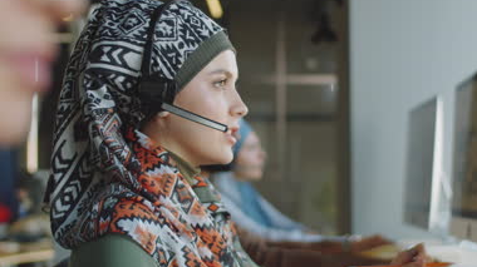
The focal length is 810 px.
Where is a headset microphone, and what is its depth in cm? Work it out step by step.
Location: (165, 87)
Edges: (147, 31), (224, 132)
Size in pixels = sqrt((224 - 147)^2 + (132 - 31)^2) = 127 px
True size: about 19.6 cm
Distance from the camera = focal length * true size / size in pixels = 810 * 19.6 / 127 = 125.0 cm
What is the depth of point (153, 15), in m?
1.266
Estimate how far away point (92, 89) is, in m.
1.238
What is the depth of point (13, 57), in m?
0.957
